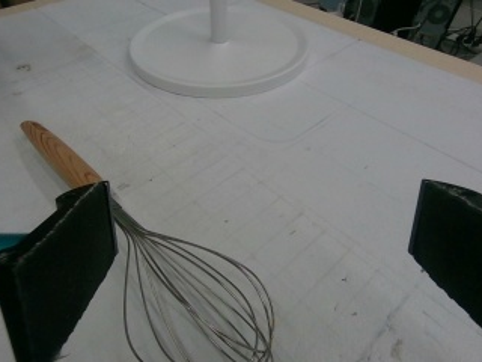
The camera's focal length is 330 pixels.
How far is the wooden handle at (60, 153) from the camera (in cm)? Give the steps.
Physical span ≈ 1.7 cm
Endpoints: (50, 164), (67, 147)
Span in the image = √((67 - 50)² + (164 - 147)²) = 24 px
Depth = focal length · physical span / span in the image = 330 · 1.7 / 24 = 23.4 cm
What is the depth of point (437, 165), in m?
0.250
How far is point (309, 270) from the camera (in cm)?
19.2
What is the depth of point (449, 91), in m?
0.320
